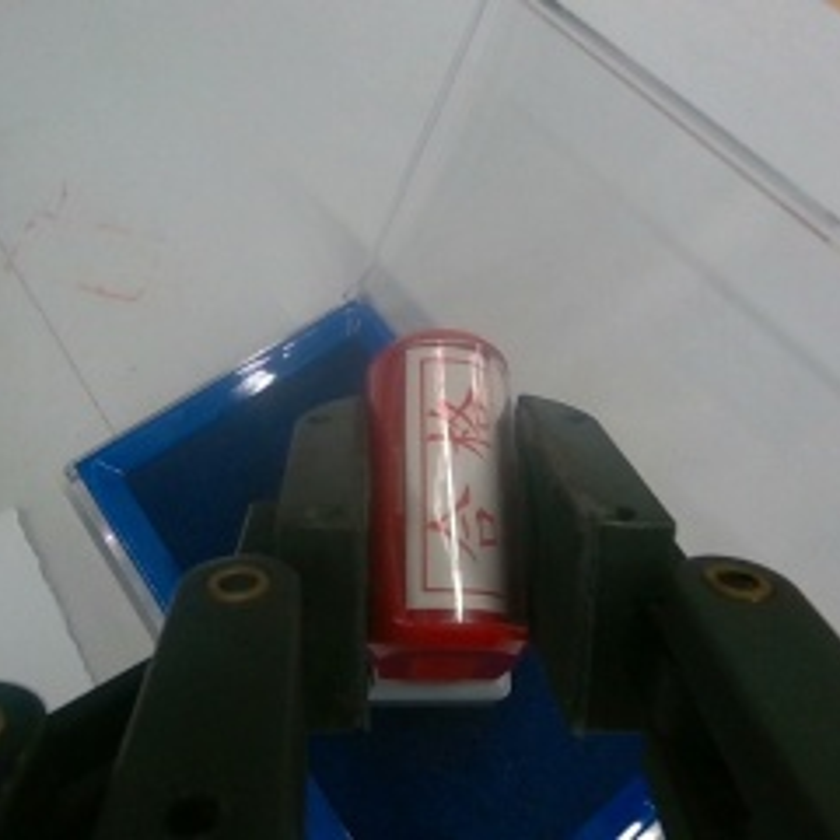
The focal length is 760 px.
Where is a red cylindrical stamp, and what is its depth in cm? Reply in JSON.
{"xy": [442, 603], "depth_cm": 8.4}
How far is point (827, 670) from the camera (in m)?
0.06
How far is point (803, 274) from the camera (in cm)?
22.4
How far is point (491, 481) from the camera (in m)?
0.09
